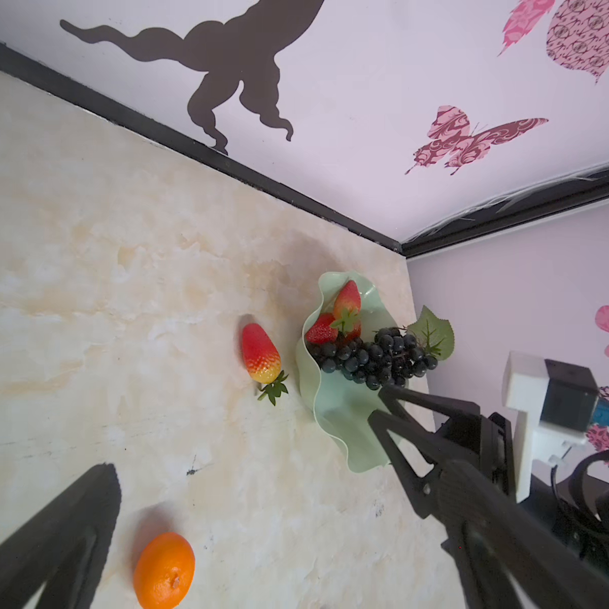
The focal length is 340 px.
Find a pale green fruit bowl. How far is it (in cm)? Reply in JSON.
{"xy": [340, 402], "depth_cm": 46.8}
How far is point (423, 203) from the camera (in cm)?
67.2
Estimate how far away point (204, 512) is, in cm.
29.5
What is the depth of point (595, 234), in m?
0.608
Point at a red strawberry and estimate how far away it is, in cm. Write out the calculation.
Location: (347, 305)
Opposite edges: (344, 332), (350, 280)
Size in pixels = √((350 - 344)² + (332 - 280)²) = 52 px
Real size ≈ 6.3 cm
Distance from the camera = focal length × real size / size in pixels = 340 × 6.3 / 52 = 41.2 cm
